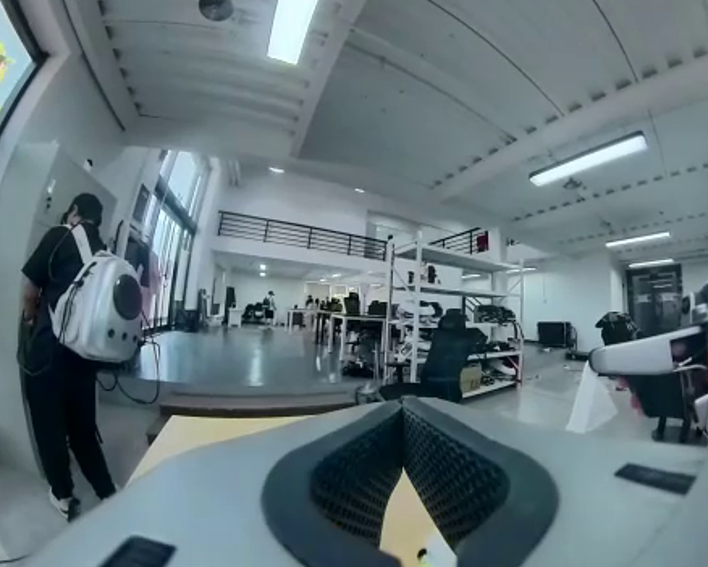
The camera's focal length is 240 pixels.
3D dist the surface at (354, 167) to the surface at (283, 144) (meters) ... 0.82
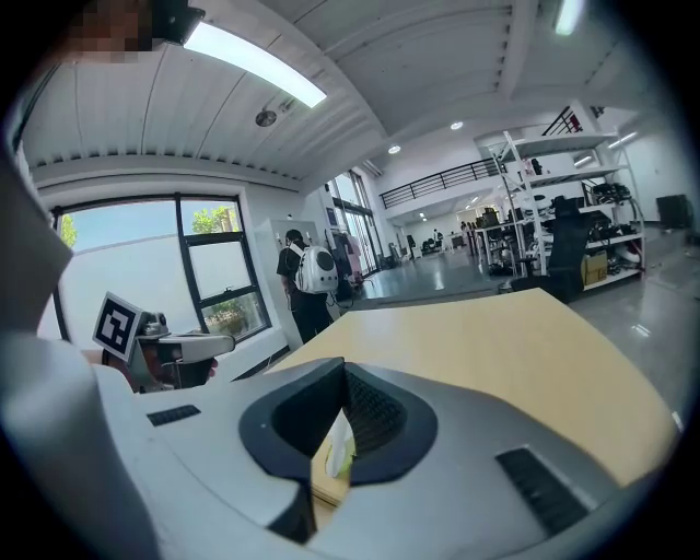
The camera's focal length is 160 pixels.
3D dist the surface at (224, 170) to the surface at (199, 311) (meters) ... 1.86
